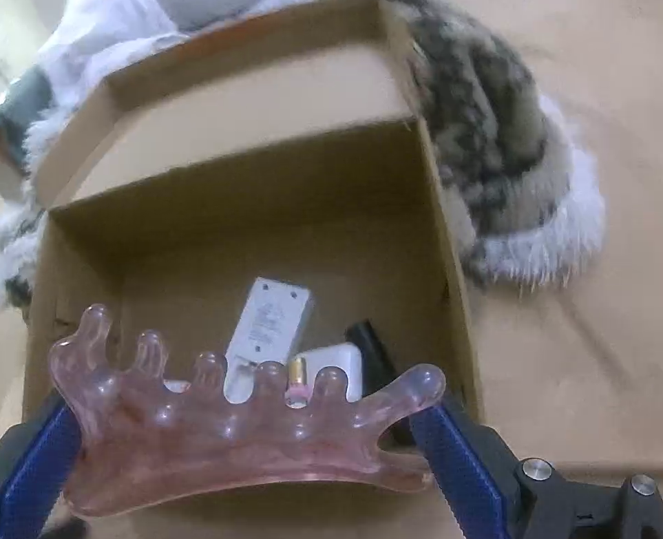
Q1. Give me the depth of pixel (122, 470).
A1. 9.6 centimetres

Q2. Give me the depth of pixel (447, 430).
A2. 9.4 centimetres

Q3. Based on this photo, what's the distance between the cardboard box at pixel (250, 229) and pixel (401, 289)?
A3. 13.3 centimetres

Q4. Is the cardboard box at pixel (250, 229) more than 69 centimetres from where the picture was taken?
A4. No

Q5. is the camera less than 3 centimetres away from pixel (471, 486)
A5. No

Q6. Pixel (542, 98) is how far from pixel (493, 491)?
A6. 45.2 centimetres

